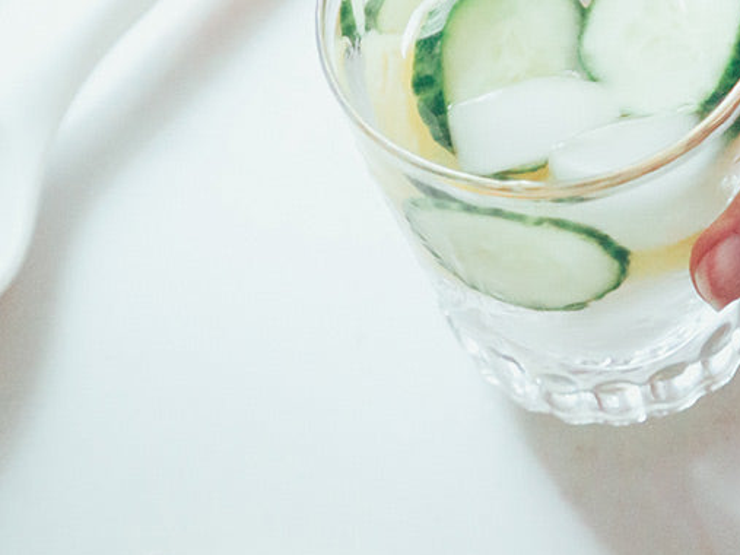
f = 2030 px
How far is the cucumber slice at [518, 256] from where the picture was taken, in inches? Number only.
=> 14.1
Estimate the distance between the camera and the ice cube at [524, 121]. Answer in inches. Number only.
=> 14.4
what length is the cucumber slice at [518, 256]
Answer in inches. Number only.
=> 1.5
